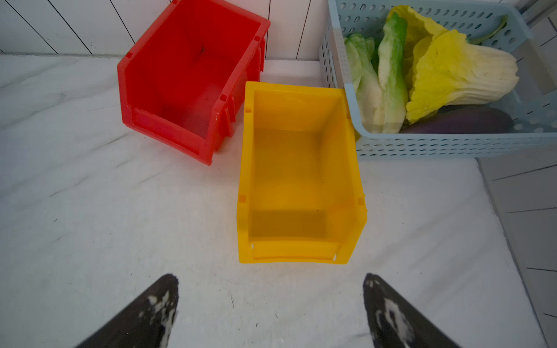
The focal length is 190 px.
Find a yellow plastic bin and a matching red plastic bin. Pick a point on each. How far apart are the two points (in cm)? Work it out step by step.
Yellow plastic bin: at (302, 212), depth ≈ 25.5 cm
Matching red plastic bin: at (186, 69), depth ≈ 30.1 cm
Difference across the image ≈ 26.1 cm
Depth difference = 30.1 − 25.5 = 4.6 cm
Distance = √(difference across the image² + depth difference²) = √(26.1² + 4.6²) = 26.5 cm
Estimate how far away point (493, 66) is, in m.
0.261
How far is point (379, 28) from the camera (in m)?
0.298
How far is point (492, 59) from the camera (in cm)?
26.3
